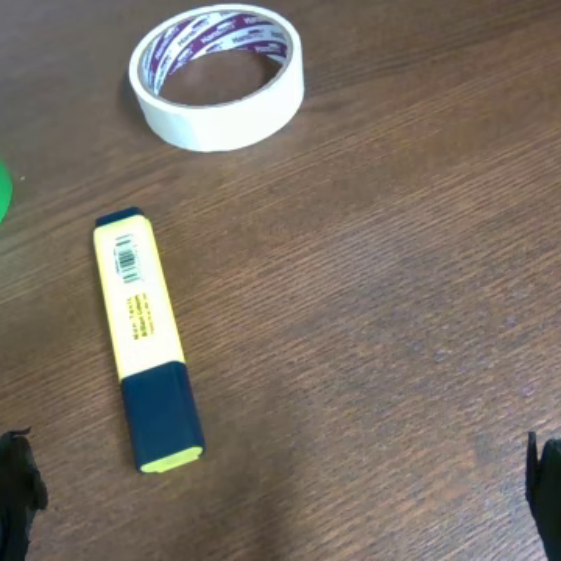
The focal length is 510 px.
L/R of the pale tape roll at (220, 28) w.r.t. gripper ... left
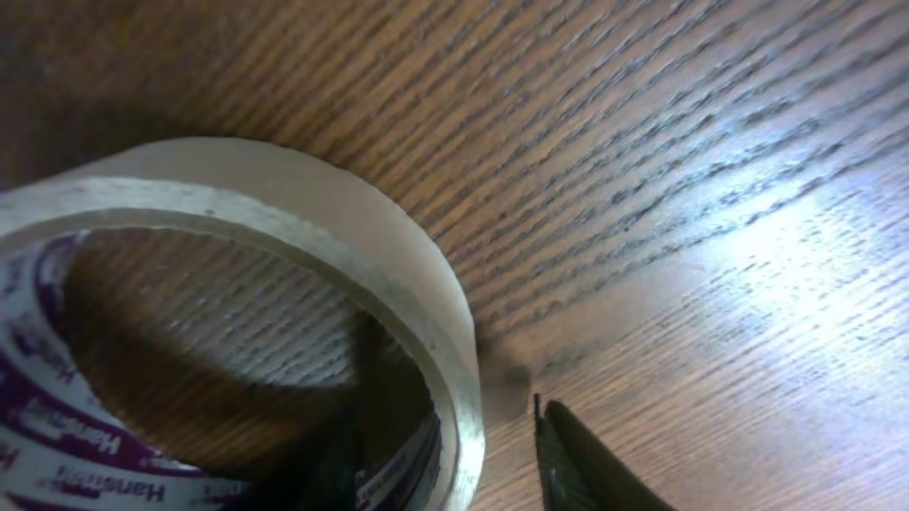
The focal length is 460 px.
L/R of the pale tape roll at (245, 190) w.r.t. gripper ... left
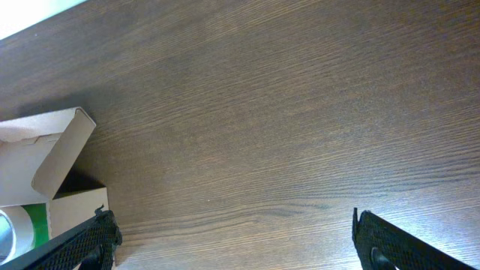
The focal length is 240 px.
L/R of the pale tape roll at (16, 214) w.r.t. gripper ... left
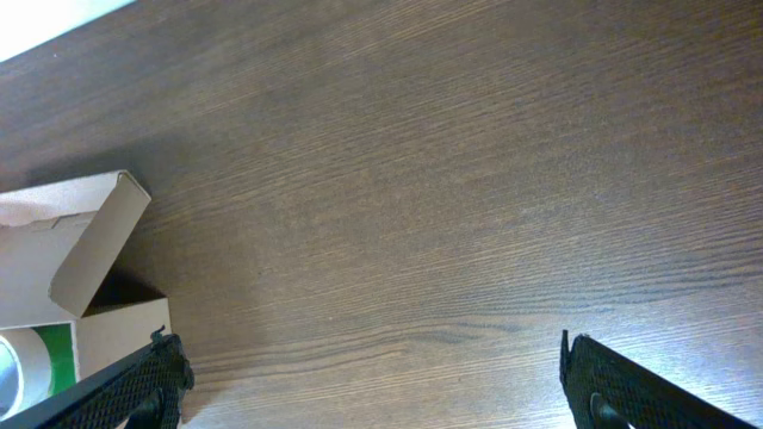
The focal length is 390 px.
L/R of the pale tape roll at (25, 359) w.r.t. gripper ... left
